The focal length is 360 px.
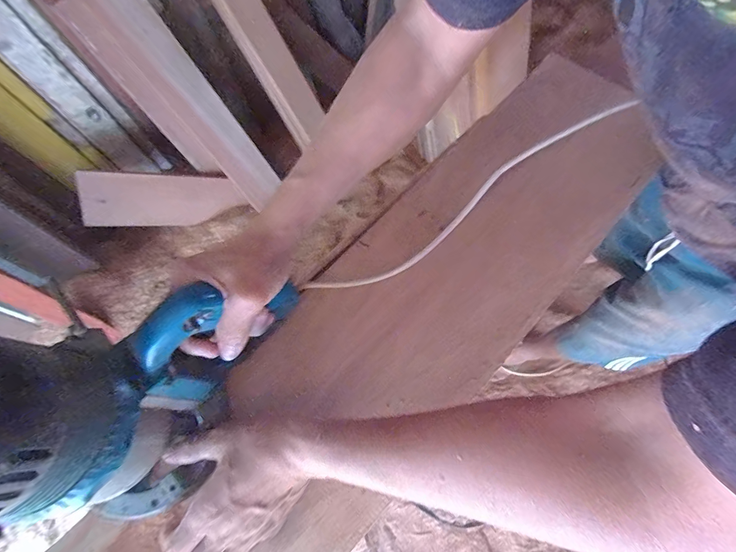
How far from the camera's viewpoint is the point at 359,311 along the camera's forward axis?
399 millimetres

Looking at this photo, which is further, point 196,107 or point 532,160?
point 196,107

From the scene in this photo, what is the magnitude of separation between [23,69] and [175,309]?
912 millimetres

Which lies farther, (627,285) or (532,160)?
(627,285)

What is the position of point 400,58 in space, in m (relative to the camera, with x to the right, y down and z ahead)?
(0.028, -0.190, 0.313)

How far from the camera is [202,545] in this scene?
0.290 metres

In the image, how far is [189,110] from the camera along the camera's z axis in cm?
92.1

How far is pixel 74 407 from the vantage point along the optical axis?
0.226 metres

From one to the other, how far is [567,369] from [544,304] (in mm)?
838

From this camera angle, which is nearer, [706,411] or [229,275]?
[706,411]

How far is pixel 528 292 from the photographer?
1.296ft

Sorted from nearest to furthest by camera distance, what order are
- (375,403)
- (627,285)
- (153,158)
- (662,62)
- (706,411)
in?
(706,411), (662,62), (375,403), (627,285), (153,158)

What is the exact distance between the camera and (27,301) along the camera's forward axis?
80.0cm

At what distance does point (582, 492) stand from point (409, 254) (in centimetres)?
28.2

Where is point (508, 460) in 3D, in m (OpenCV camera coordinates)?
(0.081, 0.107, 0.208)

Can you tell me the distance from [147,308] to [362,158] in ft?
2.923

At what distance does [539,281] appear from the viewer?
397mm

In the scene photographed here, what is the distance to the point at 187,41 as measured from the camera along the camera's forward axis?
927mm

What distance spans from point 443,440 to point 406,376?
132 millimetres

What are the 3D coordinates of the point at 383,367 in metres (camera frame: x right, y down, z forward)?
(0.017, 0.096, 0.378)

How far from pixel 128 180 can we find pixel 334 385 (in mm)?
876

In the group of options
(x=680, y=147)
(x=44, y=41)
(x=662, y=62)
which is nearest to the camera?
(x=662, y=62)

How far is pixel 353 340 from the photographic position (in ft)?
1.274
